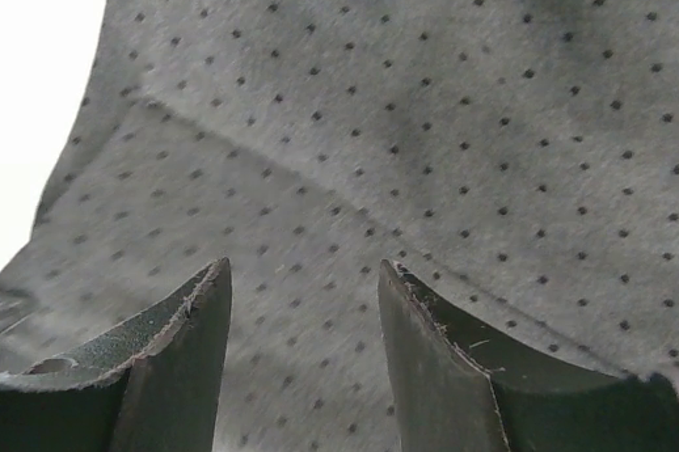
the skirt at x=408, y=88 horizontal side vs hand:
Right.
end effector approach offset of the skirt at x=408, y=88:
12.1 cm.
